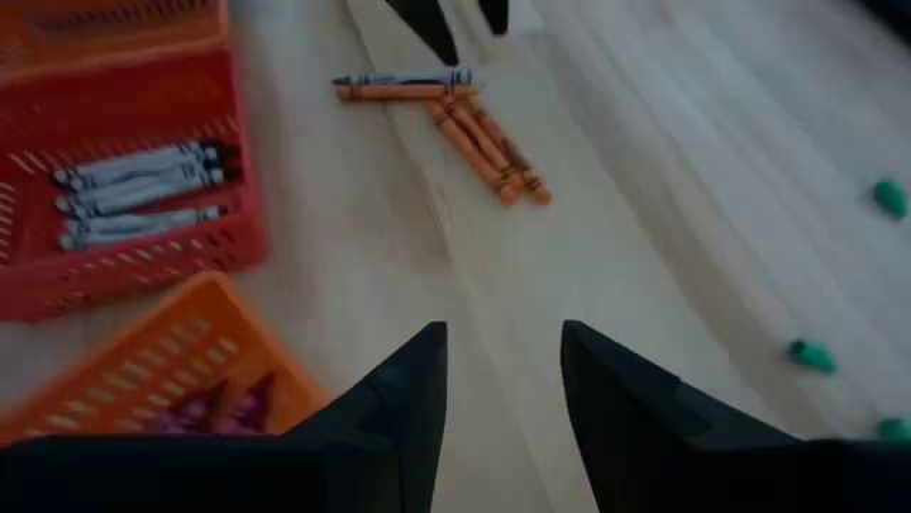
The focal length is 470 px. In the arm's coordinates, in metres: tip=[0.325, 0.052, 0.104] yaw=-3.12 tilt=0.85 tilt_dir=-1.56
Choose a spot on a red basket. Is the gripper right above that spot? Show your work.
Red basket: at (87, 114)
Spot straight below the gripper: (479, 418)
Offset right in the image ≈ -0.211 m
Offset up in the image ≈ 0.150 m
Image right, in the arm's axes = (cos(yaw), sin(yaw)) = (cos(-3.12), sin(-3.12)) = (-1.000, -0.022)
Image up, in the arm's axes = (-sin(yaw), cos(yaw)) = (0.022, -1.000)
Move = offset right × image right + offset up × image up = -0.211 × (-1.000, -0.022) + 0.150 × (0.022, -1.000) = (0.214, -0.145) m
Target = tip + move = (0.325, 0.052) + (0.214, -0.145) = (0.539, -0.093) m
Distance to move = √(0.214² + (-0.145)²) = 0.258 m
Lined up (within 0.02 m)? 0.258 ≥ 0.02, so no
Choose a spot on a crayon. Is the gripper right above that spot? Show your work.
Crayon: at (507, 193)
Spot straight below the gripper: (479, 418)
Offset right in the image ≈ 0.018 m
Offset up in the image ≈ 0.123 m
Image right, in the arm's axes = (cos(yaw), sin(yaw)) = (cos(-3.12), sin(-3.12)) = (-1.000, -0.022)
Image up, in the arm's axes = (-sin(yaw), cos(yaw)) = (0.022, -1.000)
Move = offset right × image right + offset up × image up = 0.018 × (-1.000, -0.022) + 0.123 × (0.022, -1.000) = (-0.015, -0.123) m
Target = tip + move = (0.325, 0.052) + (-0.015, -0.123) = (0.310, -0.071) m
Distance to move = √((-0.015)² + (-0.123)²) = 0.124 m
Lined up (within 0.02 m)? 0.124 ≥ 0.02, so no
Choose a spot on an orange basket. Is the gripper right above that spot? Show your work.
Orange basket: at (201, 341)
Spot straight below the gripper: (479, 418)
Offset right in the image ≈ -0.120 m
Offset up in the image ≈ 0.027 m
Image right, in the arm's axes = (cos(yaw), sin(yaw)) = (cos(-3.12), sin(-3.12)) = (-1.000, -0.022)
Image up, in the arm's axes = (-sin(yaw), cos(yaw)) = (0.022, -1.000)
Move = offset right × image right + offset up × image up = -0.120 × (-1.000, -0.022) + 0.027 × (0.022, -1.000) = (0.121, -0.024) m
Target = tip + move = (0.325, 0.052) + (0.121, -0.024) = (0.446, 0.028) m
Distance to move = √(0.121² + (-0.024)²) = 0.123 m
Lined up (within 0.02 m)? 0.123 ≥ 0.02, so no
